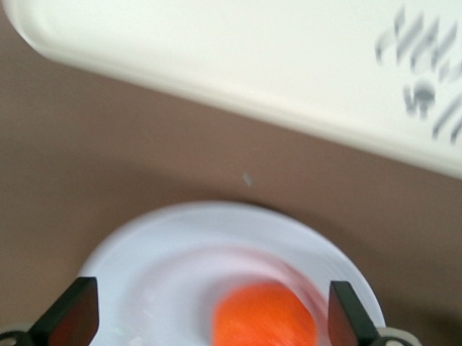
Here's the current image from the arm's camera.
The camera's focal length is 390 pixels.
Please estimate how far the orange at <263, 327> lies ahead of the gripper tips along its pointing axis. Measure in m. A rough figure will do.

0.08

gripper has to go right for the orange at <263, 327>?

yes

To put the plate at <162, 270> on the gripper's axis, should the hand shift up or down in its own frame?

down

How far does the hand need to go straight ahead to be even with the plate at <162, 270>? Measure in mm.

112

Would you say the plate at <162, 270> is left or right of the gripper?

left

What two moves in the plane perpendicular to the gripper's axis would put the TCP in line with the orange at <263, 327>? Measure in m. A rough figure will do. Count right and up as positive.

(0.03, -0.05)

